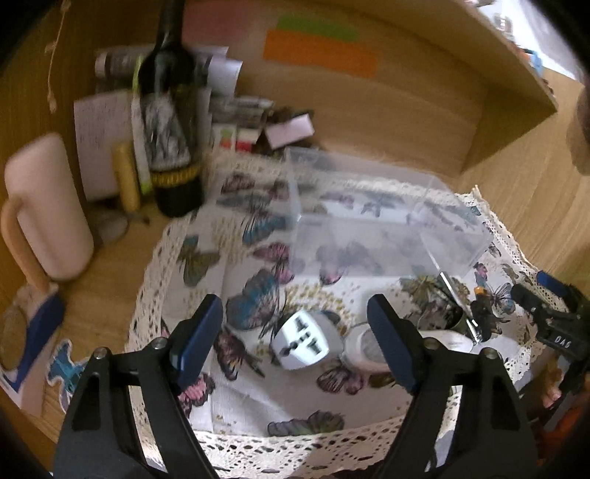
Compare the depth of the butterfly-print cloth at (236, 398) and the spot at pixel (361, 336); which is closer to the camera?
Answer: Pretty sure it's the butterfly-print cloth at (236, 398).
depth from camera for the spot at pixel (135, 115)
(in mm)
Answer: Looks like 198 mm.
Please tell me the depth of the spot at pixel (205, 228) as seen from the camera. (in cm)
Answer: 24.7 cm from the camera.
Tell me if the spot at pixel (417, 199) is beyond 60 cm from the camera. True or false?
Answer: false
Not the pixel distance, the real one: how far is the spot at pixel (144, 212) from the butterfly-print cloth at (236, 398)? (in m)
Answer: I get 0.269 m.
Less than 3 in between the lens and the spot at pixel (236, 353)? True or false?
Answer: false
